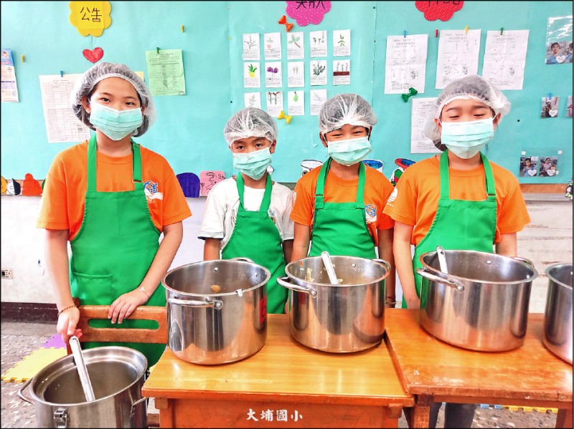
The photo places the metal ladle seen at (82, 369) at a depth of 1.0 metres.
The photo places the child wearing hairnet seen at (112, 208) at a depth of 1.3 metres.
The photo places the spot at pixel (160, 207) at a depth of 1.3 metres.
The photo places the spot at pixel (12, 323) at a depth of 2.4 metres.
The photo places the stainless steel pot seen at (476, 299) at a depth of 0.9 metres.
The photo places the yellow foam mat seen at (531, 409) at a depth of 1.7 metres.
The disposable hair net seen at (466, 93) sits 1.3 metres from the camera.
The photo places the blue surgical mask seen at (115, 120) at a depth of 1.3 metres.
